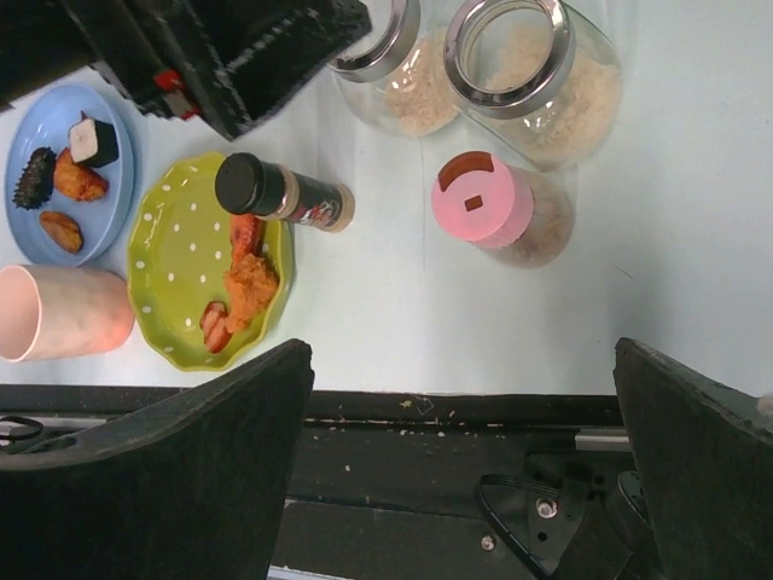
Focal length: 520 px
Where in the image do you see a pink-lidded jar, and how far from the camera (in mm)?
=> (484, 199), 266 mm
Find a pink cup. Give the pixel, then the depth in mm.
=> (50, 312), 447 mm
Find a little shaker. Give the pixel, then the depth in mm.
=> (285, 192), 352 mm
